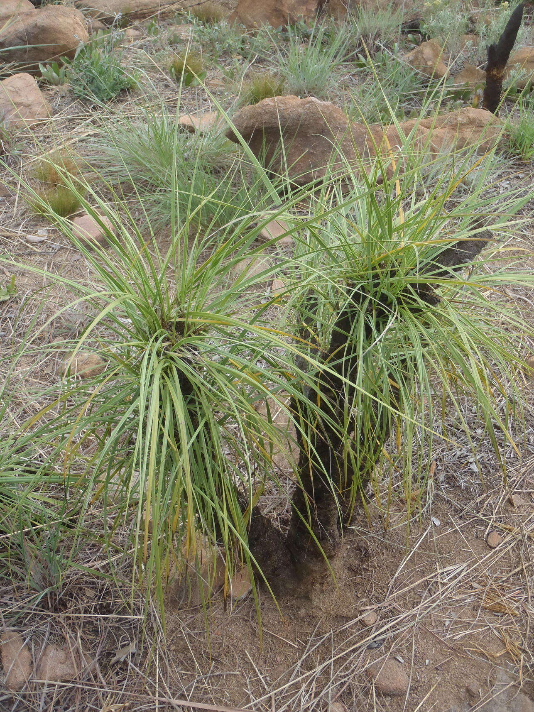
Q: how long the dark fibrous stem located at (329, 438) in real life
(Unit: feet)
A: 2.2
Q: Tell me the distance between the camera and the dark fibrous stem located at (329, 438). (Unit: feet)
A: 4.7
